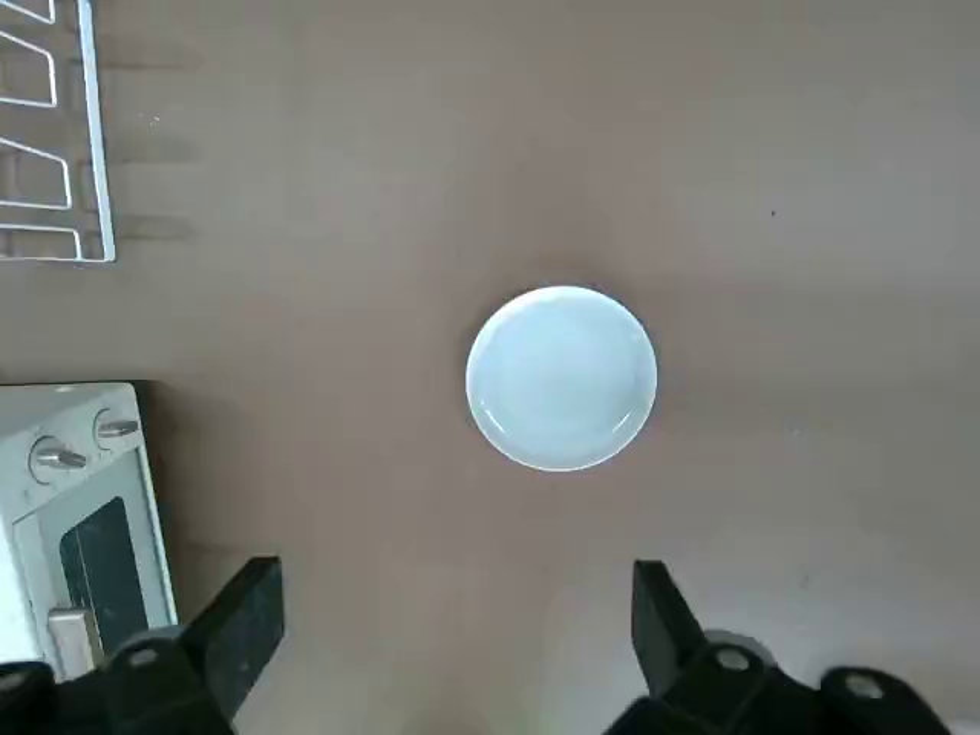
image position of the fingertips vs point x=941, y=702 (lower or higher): Higher
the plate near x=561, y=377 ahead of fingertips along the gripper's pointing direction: 0.443 metres
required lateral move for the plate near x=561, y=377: Right
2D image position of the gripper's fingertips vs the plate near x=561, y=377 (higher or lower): Lower
